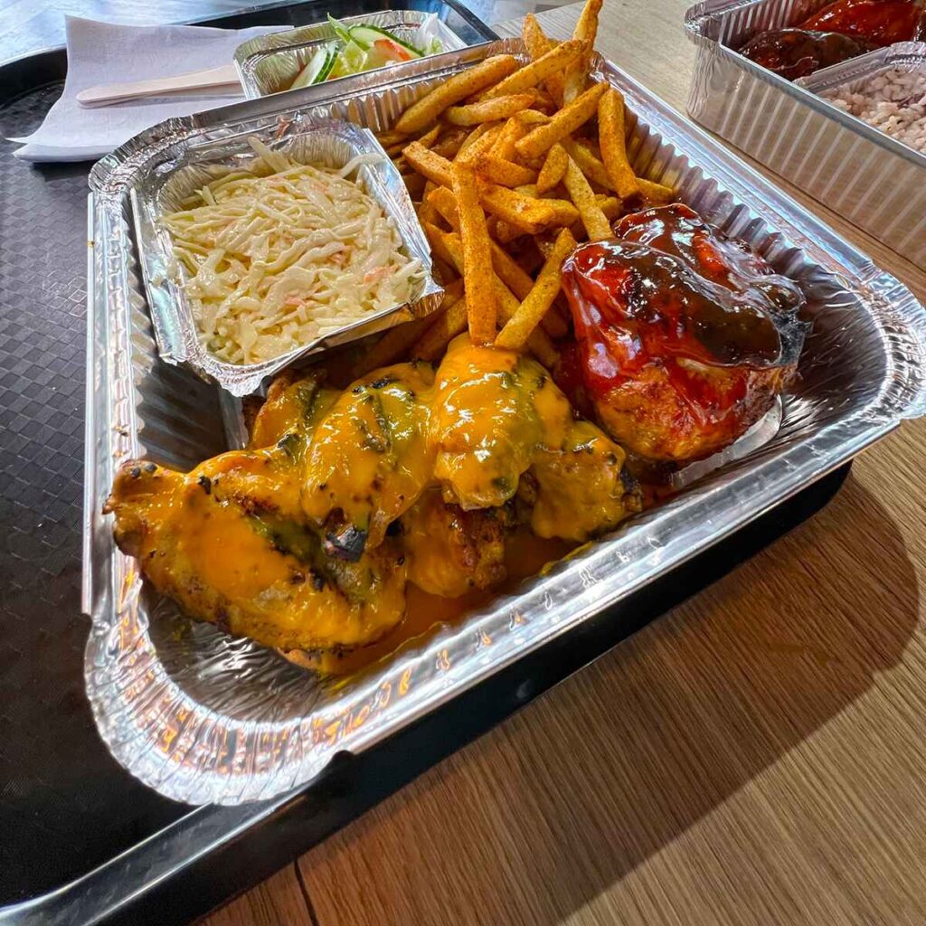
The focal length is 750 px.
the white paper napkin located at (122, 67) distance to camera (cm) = 43.0
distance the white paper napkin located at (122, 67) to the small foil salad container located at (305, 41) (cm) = 10.8
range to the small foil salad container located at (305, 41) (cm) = 41.8
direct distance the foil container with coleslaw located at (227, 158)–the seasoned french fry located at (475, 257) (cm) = 12.9
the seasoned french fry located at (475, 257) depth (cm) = 26.5
